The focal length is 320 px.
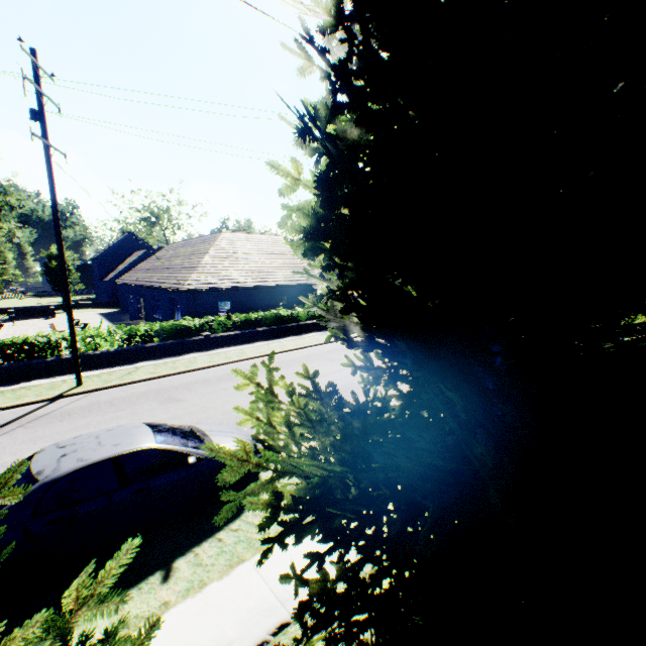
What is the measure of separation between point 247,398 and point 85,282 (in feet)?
247

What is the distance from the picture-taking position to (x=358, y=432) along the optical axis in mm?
3232

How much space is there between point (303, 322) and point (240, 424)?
2022cm

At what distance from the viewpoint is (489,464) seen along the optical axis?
1.30 meters

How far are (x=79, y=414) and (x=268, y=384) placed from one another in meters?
10.4

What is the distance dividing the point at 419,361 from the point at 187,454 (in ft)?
16.6

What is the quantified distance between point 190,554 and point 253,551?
101 centimetres

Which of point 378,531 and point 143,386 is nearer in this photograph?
point 378,531

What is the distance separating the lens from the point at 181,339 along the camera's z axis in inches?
709

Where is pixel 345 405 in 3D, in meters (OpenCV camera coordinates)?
(0.24, 0.88, 3.45)

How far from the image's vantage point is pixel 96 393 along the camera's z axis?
491 inches

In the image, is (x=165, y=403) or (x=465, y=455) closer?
(x=465, y=455)

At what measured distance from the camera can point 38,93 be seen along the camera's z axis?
11078 millimetres

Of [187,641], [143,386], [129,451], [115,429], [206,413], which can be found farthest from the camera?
[143,386]

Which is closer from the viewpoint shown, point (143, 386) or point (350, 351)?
point (143, 386)

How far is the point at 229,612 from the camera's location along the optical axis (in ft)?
14.1

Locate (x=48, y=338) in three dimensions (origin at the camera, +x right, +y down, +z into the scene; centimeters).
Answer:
(-1253, 72, 1477)

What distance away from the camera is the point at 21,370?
45.3ft

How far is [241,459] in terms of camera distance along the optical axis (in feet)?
8.71

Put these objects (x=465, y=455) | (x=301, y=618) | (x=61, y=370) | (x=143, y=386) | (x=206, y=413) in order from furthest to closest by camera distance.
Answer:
(x=61, y=370) → (x=143, y=386) → (x=206, y=413) → (x=301, y=618) → (x=465, y=455)

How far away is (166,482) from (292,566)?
3448 millimetres

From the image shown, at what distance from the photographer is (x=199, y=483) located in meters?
5.92

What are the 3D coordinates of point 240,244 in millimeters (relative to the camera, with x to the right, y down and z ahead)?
(-6781, -6448, 26625)
